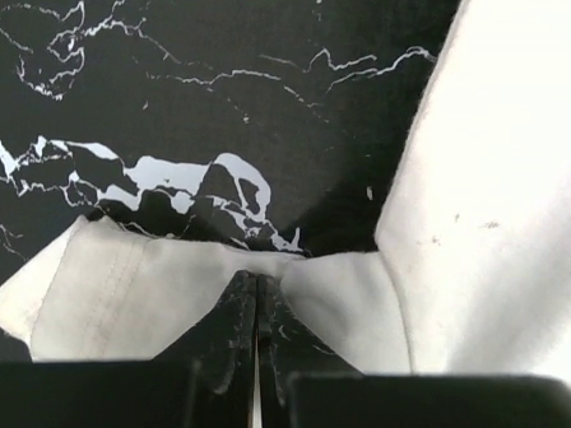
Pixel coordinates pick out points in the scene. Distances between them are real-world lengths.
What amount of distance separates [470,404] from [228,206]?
0.394 ft

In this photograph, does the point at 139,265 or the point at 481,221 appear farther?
the point at 139,265

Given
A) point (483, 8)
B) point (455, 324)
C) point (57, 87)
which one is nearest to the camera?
point (483, 8)

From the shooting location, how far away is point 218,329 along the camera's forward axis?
0.317 feet

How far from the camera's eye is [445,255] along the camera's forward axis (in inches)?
4.84

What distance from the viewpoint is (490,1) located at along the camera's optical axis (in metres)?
0.10

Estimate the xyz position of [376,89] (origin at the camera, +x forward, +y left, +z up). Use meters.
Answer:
(0.120, -0.022, 0.030)

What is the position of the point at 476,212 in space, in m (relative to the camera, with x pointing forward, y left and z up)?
(0.116, -0.044, 0.000)

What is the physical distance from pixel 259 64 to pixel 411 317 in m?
0.08

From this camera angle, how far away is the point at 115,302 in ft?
0.53

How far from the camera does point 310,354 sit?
8.9 centimetres

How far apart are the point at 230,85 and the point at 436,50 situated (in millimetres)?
54

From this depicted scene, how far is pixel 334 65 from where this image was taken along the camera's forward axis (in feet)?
0.40

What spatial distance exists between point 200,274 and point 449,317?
0.07m

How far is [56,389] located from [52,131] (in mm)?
154

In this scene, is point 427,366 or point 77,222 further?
point 77,222

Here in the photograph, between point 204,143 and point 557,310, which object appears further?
point 204,143

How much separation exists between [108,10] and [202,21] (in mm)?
31

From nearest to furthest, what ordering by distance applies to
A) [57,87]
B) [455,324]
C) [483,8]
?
[483,8], [455,324], [57,87]

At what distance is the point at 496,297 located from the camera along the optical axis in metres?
0.12

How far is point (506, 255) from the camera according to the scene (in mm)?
116

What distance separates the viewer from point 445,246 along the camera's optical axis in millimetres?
122

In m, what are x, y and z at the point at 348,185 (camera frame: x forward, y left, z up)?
(0.131, -0.016, 0.007)
